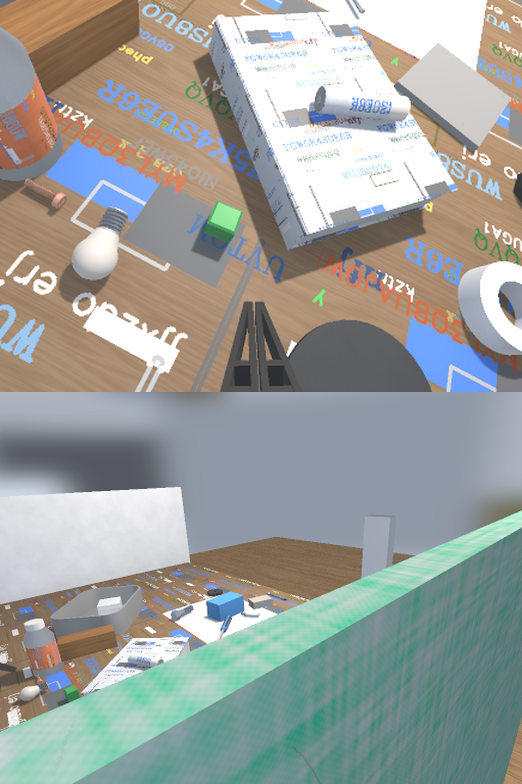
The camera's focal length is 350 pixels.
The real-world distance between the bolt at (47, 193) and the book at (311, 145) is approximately 6.7 inches.
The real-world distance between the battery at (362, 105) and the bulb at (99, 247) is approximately 7.4 inches.
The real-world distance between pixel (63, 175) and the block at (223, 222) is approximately 4.2 inches.
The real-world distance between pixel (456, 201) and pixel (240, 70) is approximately 8.0 inches.
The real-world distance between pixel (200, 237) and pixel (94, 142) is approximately 3.9 inches.
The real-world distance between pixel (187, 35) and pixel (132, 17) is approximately 2.0 inches.
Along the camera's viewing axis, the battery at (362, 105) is 9.5 inches out.
